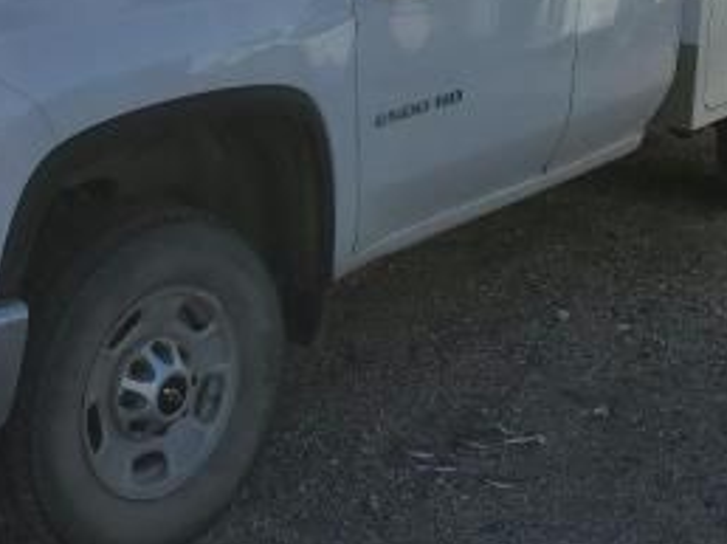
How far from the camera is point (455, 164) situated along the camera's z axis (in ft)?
12.9

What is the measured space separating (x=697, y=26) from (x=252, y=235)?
233cm

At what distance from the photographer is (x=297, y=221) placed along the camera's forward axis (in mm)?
3500

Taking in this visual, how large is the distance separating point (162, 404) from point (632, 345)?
2118 millimetres

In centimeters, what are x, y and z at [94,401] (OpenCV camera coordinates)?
(-58, 28, 304)

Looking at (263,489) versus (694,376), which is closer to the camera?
(263,489)

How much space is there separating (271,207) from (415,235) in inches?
22.5

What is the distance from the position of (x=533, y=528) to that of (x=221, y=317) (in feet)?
3.13

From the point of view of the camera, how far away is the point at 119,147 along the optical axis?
2.82 m

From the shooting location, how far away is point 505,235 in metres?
5.88

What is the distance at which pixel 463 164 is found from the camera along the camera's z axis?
3.98 metres

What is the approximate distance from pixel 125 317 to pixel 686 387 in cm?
214

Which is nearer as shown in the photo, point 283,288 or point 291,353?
point 283,288

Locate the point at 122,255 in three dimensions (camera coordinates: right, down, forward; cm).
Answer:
(-50, -3, 293)

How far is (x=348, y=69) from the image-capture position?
339cm

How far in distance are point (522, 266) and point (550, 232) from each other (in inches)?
19.0

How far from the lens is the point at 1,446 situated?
2896 millimetres

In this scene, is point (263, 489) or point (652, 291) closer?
point (263, 489)

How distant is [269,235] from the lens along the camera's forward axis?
357cm

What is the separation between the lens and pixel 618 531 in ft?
11.9

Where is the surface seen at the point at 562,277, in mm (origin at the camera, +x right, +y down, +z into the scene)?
(728, 13, 5459)

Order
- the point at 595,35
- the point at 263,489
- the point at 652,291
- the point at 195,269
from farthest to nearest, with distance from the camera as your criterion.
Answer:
the point at 652,291
the point at 595,35
the point at 263,489
the point at 195,269

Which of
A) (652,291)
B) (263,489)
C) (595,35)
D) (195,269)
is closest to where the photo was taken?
(195,269)
